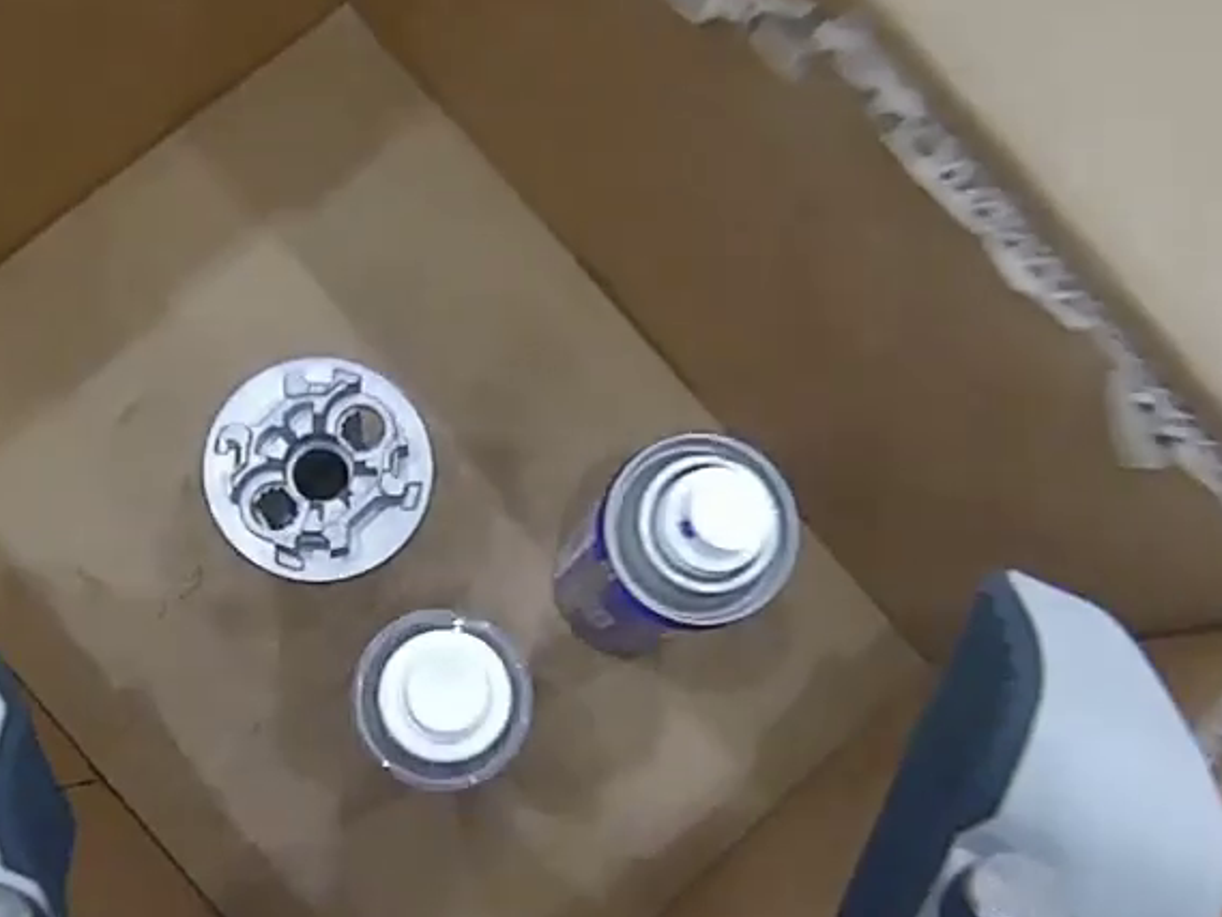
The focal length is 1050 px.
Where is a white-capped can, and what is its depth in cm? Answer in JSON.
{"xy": [443, 694], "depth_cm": 22.6}
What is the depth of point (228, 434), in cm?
25.9
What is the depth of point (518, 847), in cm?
30.9
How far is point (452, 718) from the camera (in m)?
0.23
